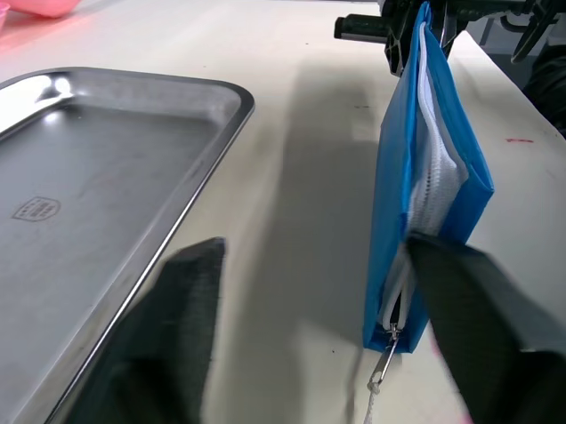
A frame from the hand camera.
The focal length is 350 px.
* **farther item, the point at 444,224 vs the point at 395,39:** The point at 395,39.
